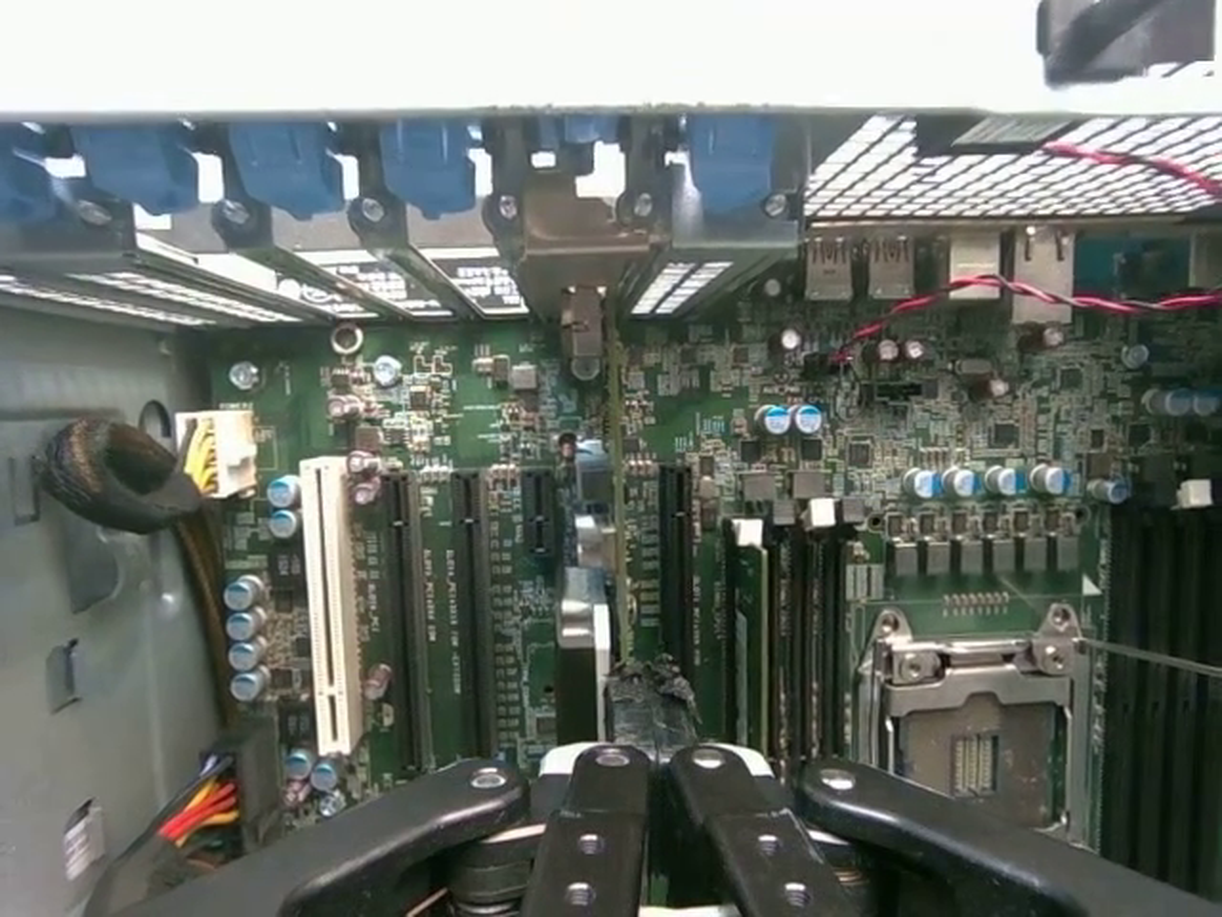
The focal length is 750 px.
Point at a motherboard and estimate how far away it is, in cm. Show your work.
Position in the image: (833, 526)
Edge pixels: (227, 524), (1108, 547)
Apparent size = sqrt((1108 - 227)^2 + (547 - 524)^2) = 881 px
Actual size: about 27.3 cm
Depth = focal length * actual size / apparent size = 750 * 27.3 / 881 = 23.2 cm
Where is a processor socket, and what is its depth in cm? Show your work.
Position in the image: (969, 717)
Edge pixels: (855, 711), (1084, 721)
Apparent size = sqrt((1084 - 855)^2 + (721 - 711)^2) = 229 px
Actual size: about 7.6 cm
Depth = focal length * actual size / apparent size = 750 * 7.6 / 229 = 24.9 cm
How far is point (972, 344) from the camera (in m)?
0.228
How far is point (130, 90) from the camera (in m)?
0.070
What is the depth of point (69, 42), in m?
0.069
